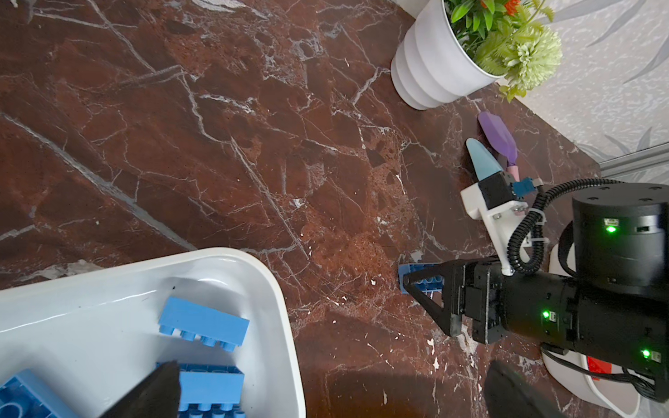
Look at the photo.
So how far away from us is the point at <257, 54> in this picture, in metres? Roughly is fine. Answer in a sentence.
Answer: Measured from the camera, the point at <257, 54> is 0.34 m away.
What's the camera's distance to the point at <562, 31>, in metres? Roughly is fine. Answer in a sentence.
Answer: Looking through the camera, the point at <562, 31> is about 0.52 m away.
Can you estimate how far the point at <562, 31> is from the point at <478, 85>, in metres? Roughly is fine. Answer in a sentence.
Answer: The distance of the point at <478, 85> from the point at <562, 31> is about 0.28 m.
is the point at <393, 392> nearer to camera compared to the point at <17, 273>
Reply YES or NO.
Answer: NO
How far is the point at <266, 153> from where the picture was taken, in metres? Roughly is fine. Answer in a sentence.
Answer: The depth at the point at <266, 153> is 0.32 m.
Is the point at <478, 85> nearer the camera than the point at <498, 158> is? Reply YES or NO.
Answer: YES
